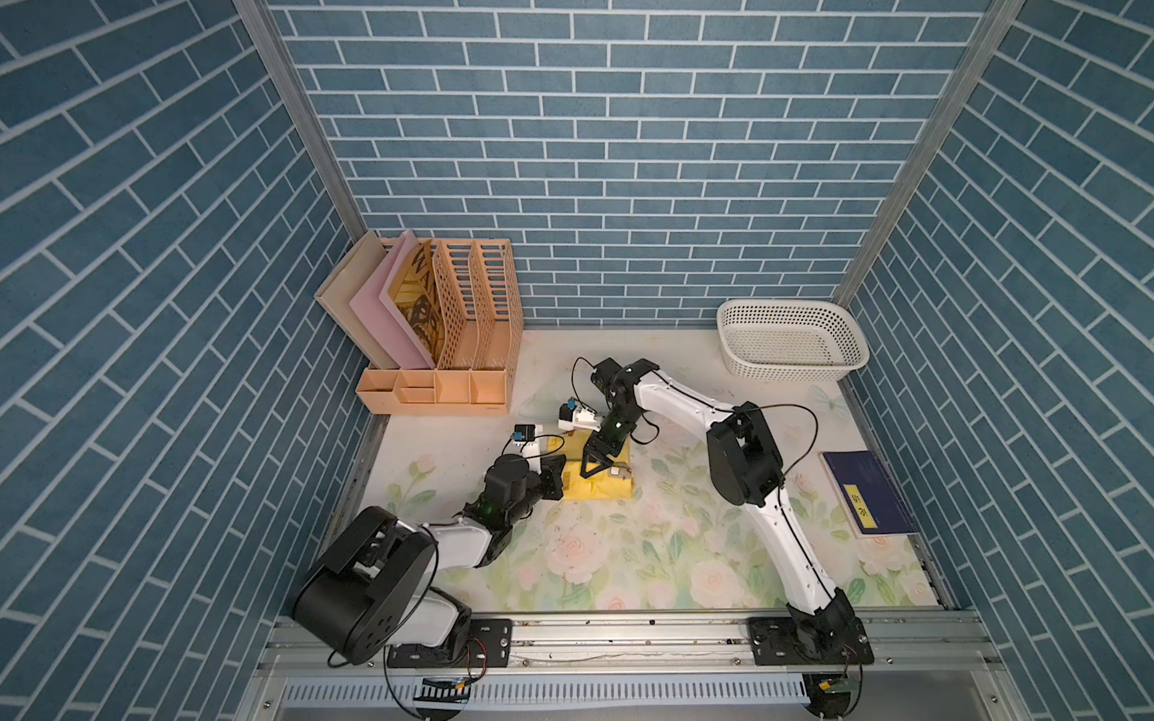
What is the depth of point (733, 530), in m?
0.881
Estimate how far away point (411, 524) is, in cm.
51.7
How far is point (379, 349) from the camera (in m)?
0.974
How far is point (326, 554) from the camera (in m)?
0.459
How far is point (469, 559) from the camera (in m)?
0.635
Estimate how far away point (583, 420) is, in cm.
90.2
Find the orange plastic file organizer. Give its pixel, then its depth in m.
(478, 369), 1.088 m
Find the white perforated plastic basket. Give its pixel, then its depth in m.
(762, 342), 1.200 m
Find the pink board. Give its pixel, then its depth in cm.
(377, 305), 87.2 cm
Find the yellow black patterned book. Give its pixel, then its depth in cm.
(416, 291), 100.6 cm
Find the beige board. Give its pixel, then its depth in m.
(336, 295), 0.883 m
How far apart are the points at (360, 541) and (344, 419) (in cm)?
61.0
